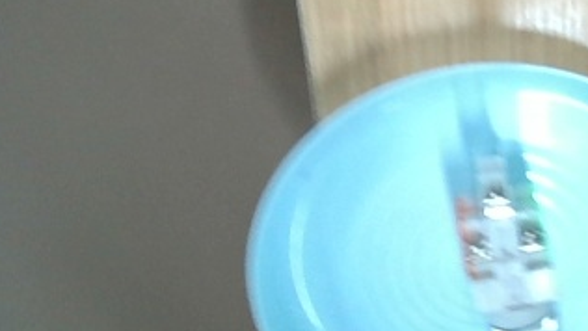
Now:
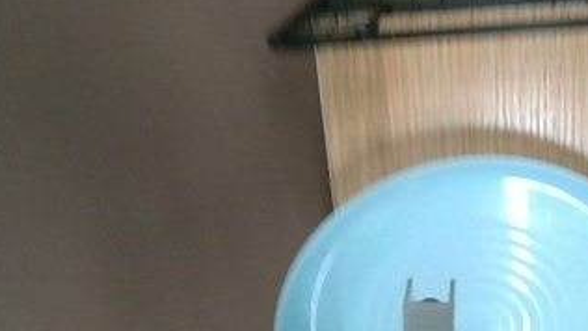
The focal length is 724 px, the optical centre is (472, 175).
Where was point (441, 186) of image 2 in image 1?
[445, 98]
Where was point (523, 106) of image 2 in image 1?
[546, 1]
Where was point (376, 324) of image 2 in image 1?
[370, 257]
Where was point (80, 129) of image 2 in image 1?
[40, 29]
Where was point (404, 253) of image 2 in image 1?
[401, 177]
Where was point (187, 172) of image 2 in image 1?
[162, 79]
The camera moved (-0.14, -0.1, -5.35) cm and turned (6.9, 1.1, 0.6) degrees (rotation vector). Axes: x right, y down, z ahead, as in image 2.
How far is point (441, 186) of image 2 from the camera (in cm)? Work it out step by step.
Same point in image 1: (445, 98)
Lens distortion: small
Without the rotation = (445, 98) rotated by (-6.9, -1.1, -0.6) degrees = (431, 186)
Disparity in x = 431 - 441 = -10 px
Pixels from centre = 431 - 472 = -41 px
Depth = (focal length * move right - pixels from centre * move ahead) / disparity = (724 * (-0.14) - (-41) * (-5.35)) / (-10) = (-101.36 - 219.35) / (-10) = -320.71 / (-10) = 32.1 cm
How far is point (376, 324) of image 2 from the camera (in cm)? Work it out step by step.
Same point in image 1: (370, 257)
Lens distortion: small
Without the rotation = (370, 257) rotated by (-6.9, -1.1, -0.6) degrees = (355, 349)
Disparity in y = 349 - 324 = 25 px
Pixels from centre = 349 - 175 = 174 px
Depth = (focal length * move down - pixels from centre * move ahead) / disparity = (724 * (-0.1) - 174 * (-5.35)) / 25 = (-72.4 - (-930.9)) / 25 = 858.5 / 25 = 34.3 cm
